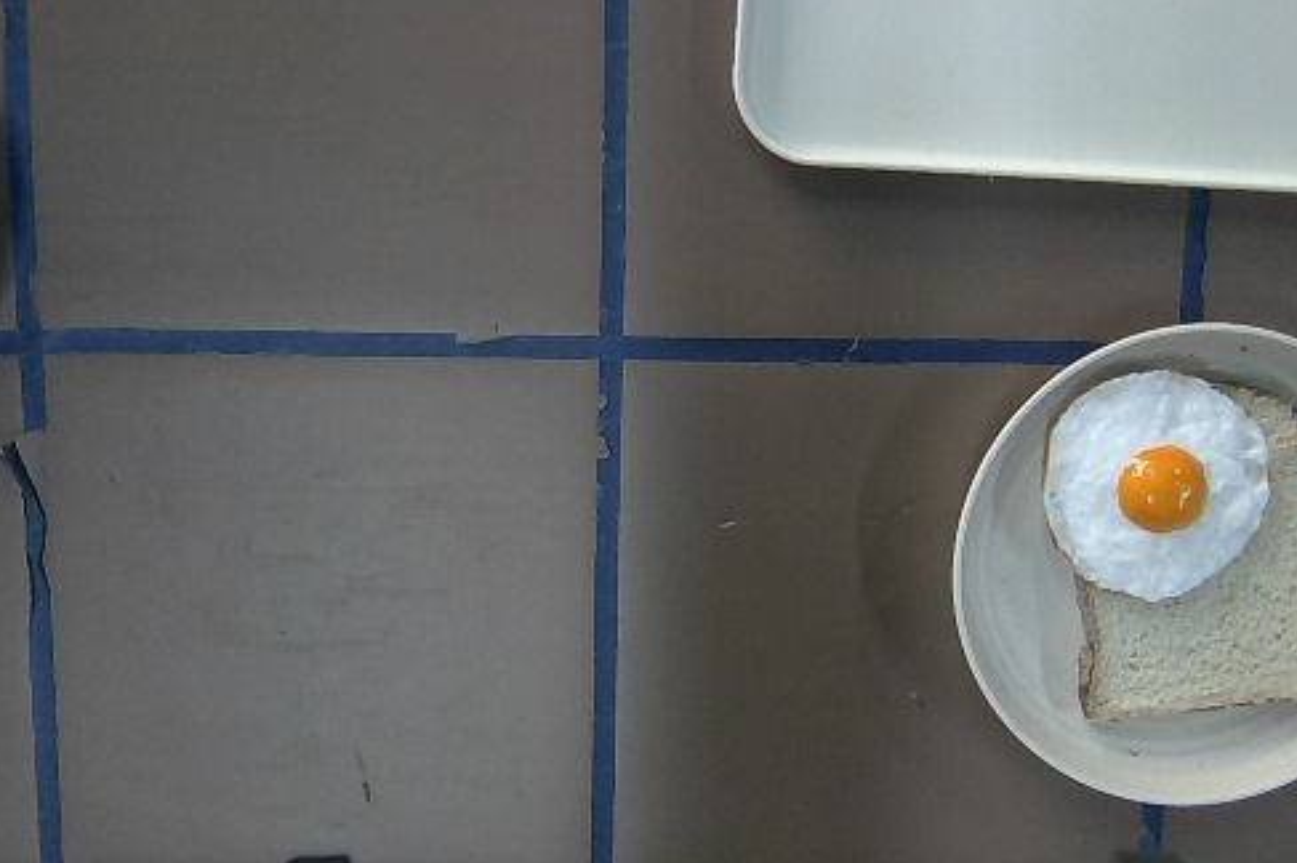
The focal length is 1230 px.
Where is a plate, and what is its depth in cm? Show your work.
Pixel: (1018, 613)
Endpoints: (1197, 326), (1197, 803)
Span in pixels = 803 - 326 = 477 px
True span: about 20.0 cm
Distance from the camera = focal length * true span / span in pixels = 1230 * 20.0 / 477 = 51.6 cm
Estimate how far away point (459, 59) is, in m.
0.500
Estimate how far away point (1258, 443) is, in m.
0.498
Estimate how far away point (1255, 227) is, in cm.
51.1
